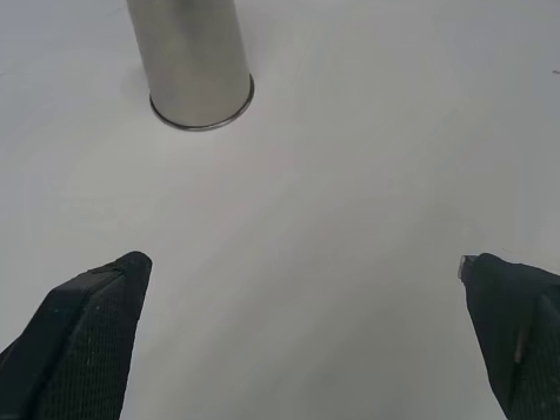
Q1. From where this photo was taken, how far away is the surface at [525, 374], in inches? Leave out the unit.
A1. 2.8

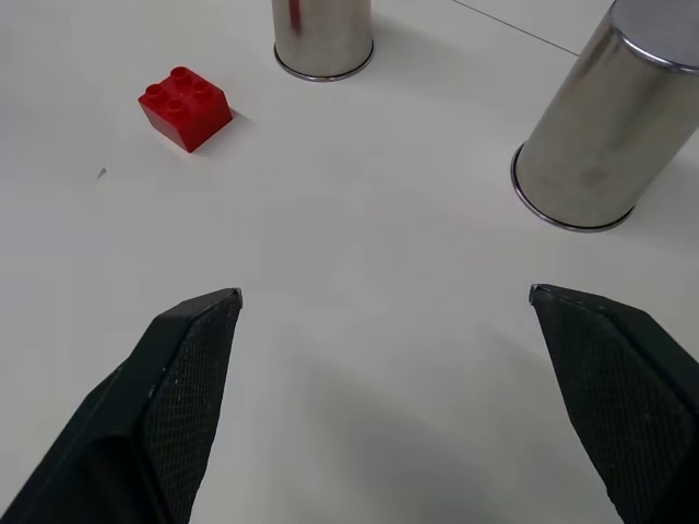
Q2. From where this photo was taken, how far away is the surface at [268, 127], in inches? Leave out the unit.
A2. 9.6

